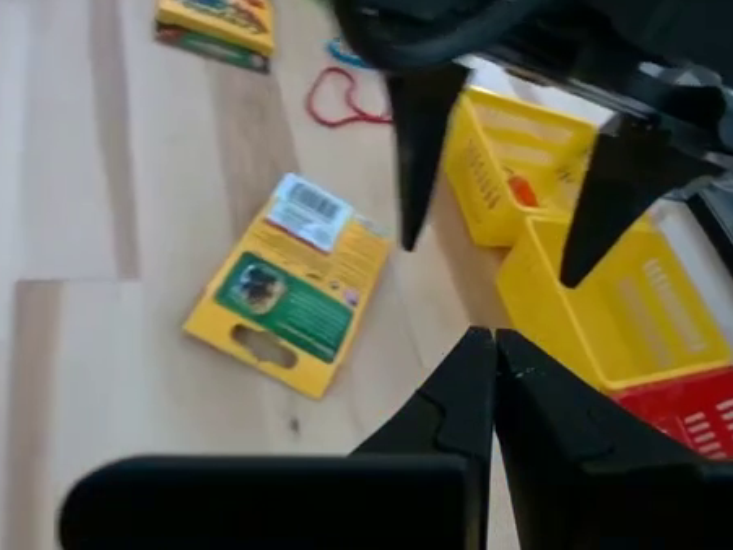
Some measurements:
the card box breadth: 72 millimeters
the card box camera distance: 259 millimeters
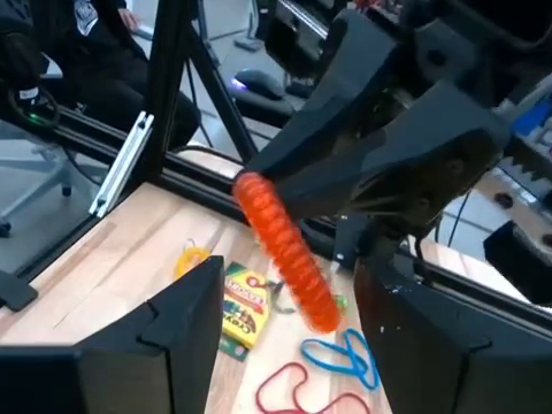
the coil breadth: 11 millimeters
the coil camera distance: 102 millimeters
